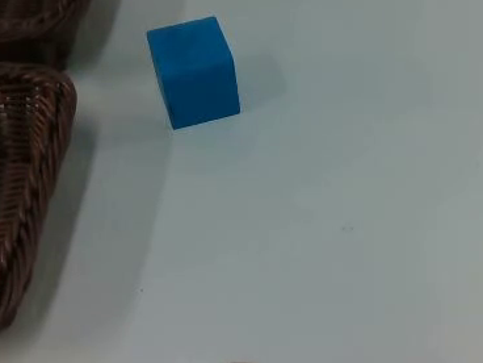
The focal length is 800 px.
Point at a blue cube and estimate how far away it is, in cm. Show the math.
Pixel: (193, 71)
Edge pixels: (183, 23), (208, 121)
Size in pixels = sqrt((208 - 183)**2 + (121 - 23)**2) = 101 px
Real size ~ 6.8 cm
Depth = focal length * real size / size in pixels = 800 * 6.8 / 101 = 53.9 cm
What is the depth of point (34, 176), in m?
0.438
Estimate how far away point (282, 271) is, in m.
0.468
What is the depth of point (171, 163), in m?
0.528
